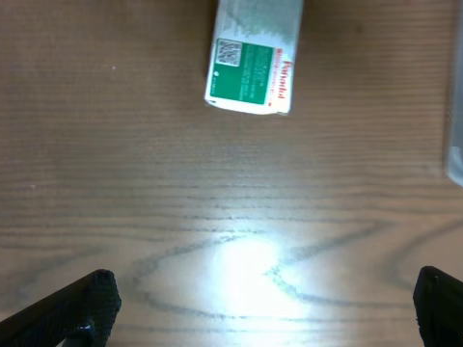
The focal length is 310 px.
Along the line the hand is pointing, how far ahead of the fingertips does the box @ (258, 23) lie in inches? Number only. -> 5.0
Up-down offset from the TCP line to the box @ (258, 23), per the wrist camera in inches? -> up by 2.8
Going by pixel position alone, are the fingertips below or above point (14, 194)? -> below
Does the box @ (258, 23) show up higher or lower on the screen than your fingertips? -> higher
